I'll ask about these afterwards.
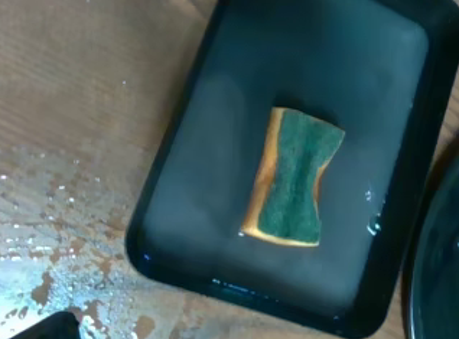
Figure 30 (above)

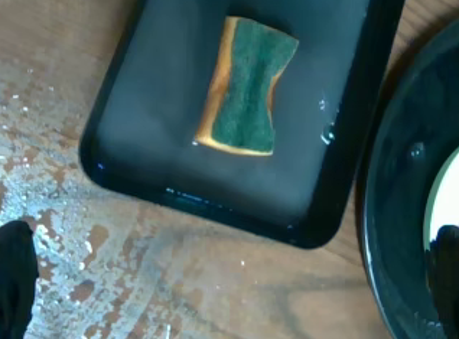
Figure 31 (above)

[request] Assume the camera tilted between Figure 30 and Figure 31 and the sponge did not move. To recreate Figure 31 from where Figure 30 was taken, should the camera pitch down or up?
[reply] down
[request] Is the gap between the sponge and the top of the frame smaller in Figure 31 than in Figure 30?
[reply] yes
